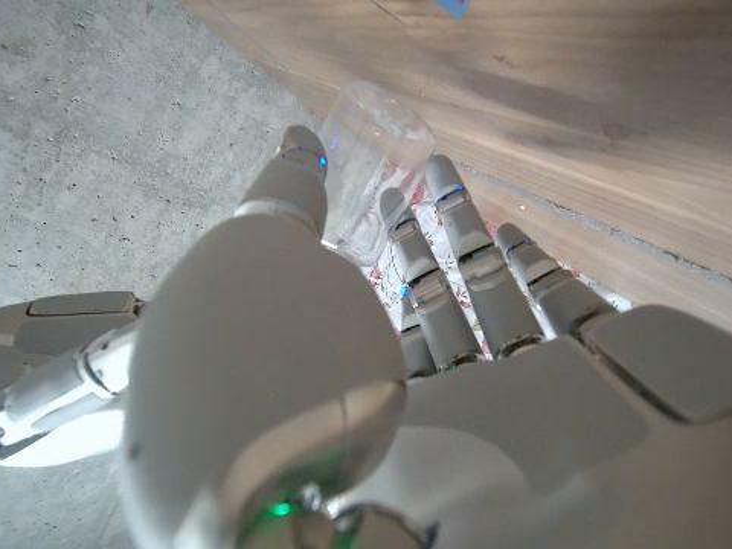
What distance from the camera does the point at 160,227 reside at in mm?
739

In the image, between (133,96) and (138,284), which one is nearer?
(133,96)

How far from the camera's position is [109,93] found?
606mm

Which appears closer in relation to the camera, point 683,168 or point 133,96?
point 683,168

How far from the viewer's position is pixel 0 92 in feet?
1.79

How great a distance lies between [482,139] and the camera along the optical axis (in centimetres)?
24.7

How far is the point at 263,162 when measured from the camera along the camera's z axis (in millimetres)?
785

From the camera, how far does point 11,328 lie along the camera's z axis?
19.8cm

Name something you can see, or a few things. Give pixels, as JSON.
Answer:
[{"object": "bottle", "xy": [368, 153]}]

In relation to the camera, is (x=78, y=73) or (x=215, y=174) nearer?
(x=78, y=73)

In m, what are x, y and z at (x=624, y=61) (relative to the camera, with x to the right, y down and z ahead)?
(0.082, -0.062, 0.102)

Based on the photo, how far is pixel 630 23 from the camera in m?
0.09

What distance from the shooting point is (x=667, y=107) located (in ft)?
0.35

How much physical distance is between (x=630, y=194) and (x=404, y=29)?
0.14 metres

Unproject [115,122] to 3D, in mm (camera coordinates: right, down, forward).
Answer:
(-425, -238, 627)

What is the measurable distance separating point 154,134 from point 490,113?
0.67m

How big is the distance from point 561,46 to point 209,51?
0.70 metres

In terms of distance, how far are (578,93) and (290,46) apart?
12.90 inches
